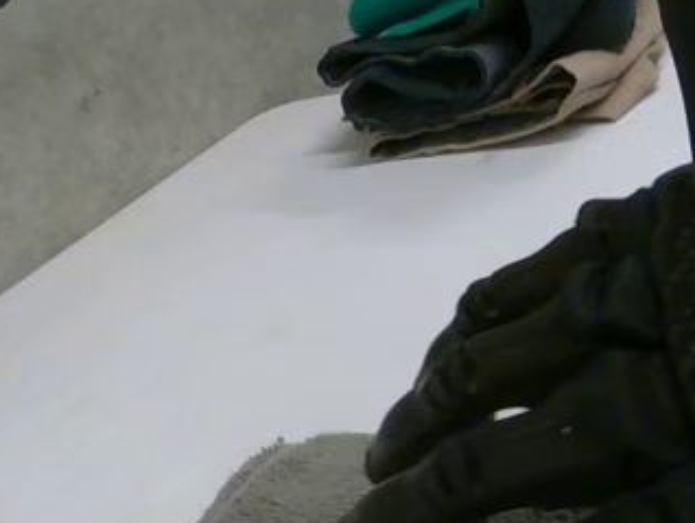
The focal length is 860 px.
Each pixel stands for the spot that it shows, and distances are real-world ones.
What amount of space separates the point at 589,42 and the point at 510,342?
446 mm

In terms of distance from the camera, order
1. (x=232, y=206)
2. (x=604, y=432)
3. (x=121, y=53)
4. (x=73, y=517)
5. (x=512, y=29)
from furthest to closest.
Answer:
(x=121, y=53) → (x=232, y=206) → (x=512, y=29) → (x=73, y=517) → (x=604, y=432)

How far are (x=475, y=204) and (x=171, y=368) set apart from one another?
0.209 meters

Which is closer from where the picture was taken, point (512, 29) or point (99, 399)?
point (99, 399)

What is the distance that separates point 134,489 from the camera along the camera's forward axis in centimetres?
39.1

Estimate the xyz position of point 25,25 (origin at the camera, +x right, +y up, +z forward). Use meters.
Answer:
(-0.289, 0.212, 0.740)

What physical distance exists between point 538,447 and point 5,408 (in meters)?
0.425

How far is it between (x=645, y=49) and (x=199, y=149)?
483 mm

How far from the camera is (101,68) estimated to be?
2.647 feet

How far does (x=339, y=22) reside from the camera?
111.8 centimetres

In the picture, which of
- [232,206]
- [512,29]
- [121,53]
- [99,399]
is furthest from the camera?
[121,53]

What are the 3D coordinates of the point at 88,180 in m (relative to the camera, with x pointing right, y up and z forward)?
(-0.245, 0.077, 0.795)

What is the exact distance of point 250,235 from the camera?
2.056 ft

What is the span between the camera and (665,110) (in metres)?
0.567

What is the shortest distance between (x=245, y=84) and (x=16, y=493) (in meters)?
0.638

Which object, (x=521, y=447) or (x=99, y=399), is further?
(x=99, y=399)

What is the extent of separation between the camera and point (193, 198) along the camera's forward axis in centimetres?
76.7

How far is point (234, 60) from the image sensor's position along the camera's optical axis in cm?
95.6

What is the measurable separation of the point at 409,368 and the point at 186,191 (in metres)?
0.442

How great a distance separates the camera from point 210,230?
2.189 feet

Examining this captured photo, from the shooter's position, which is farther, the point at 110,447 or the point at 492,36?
the point at 492,36

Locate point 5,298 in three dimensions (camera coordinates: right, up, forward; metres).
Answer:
(-0.285, -0.031, 0.705)

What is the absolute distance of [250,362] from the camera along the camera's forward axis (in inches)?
18.06
